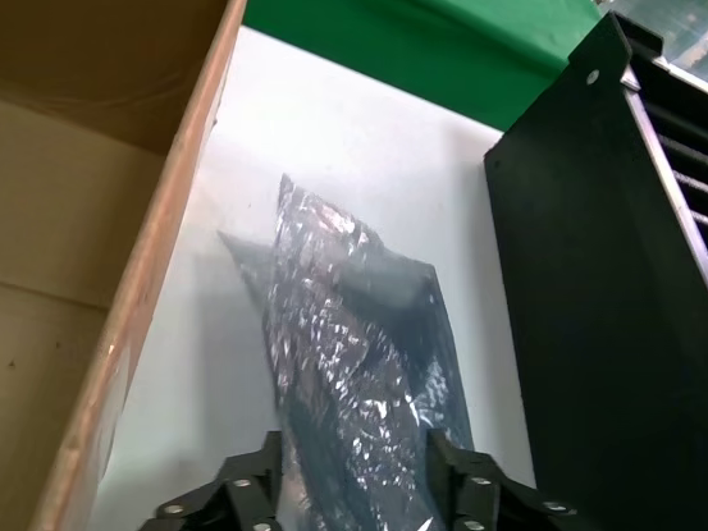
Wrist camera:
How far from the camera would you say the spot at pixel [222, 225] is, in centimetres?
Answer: Roughly 33.3 centimetres from the viewpoint.
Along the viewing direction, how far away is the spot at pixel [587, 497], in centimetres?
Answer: Somewhere near 30.1 centimetres.
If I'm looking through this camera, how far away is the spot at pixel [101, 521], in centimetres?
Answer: Approximately 22.7 centimetres.
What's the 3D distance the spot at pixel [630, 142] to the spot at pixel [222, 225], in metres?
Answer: roughly 0.274 metres
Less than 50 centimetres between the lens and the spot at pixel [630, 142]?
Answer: yes
